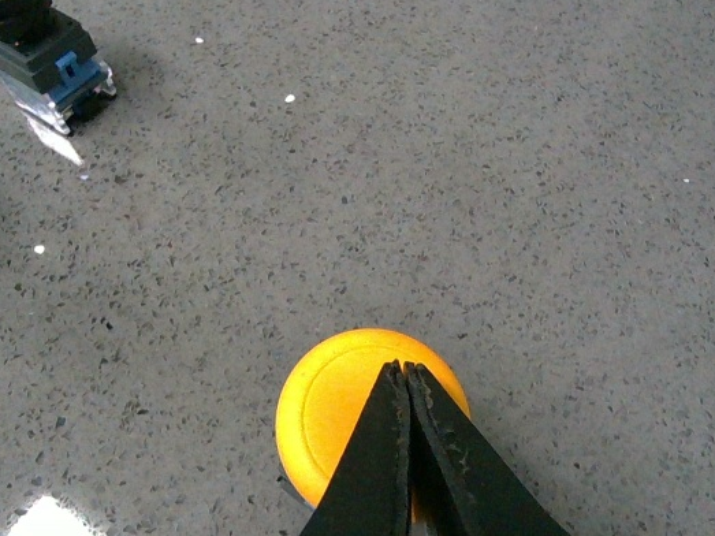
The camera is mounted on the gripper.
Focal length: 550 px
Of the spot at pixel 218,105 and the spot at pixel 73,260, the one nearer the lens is the spot at pixel 73,260.
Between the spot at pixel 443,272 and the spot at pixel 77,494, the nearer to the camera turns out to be the spot at pixel 77,494.
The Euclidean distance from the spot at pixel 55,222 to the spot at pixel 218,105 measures 3 in.
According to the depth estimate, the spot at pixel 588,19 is 11 in from the camera.
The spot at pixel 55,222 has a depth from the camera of 8 in.
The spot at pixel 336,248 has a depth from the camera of 8 in.
